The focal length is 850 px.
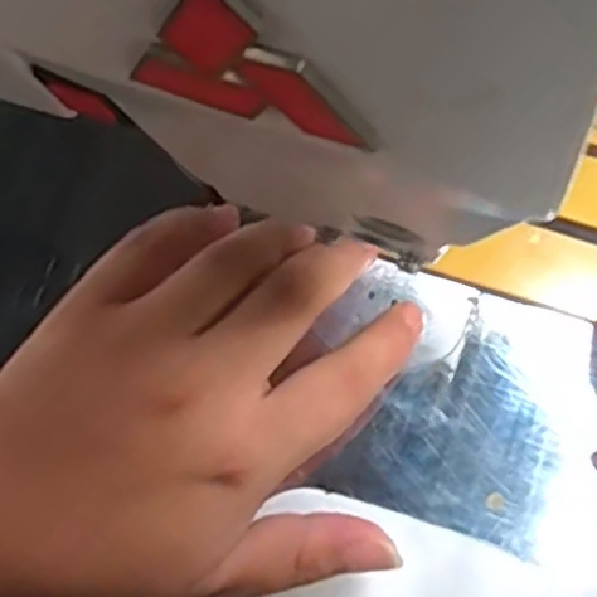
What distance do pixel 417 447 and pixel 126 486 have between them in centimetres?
10.5

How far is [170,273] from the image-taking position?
275mm

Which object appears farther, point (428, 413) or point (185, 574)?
point (428, 413)

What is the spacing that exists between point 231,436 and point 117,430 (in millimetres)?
33

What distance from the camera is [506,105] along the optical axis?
10.4cm

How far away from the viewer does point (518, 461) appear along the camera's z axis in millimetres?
301

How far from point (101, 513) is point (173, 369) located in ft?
0.150

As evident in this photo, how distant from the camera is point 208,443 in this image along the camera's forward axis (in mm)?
258

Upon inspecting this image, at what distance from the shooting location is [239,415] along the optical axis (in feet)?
0.854

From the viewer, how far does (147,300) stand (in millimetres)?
272

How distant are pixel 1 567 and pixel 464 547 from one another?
14.6cm

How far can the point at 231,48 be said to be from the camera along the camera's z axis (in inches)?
4.36

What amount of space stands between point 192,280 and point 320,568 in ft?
0.329

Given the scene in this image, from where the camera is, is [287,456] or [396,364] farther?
[396,364]

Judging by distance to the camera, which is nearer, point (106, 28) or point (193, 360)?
point (106, 28)

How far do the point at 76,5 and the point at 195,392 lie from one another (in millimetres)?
155

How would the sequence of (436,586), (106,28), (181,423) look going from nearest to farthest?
1. (106,28)
2. (181,423)
3. (436,586)

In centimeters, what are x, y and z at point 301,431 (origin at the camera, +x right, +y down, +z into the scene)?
(0.1, 4.1, 26.7)

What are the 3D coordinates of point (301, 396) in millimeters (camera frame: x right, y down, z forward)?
(1, 31, 268)

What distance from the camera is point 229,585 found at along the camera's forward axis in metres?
0.270

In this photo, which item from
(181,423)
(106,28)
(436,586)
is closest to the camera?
(106,28)

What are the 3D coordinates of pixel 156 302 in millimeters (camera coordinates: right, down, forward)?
(-43, 1, 271)

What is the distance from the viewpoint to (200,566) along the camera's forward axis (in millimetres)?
264
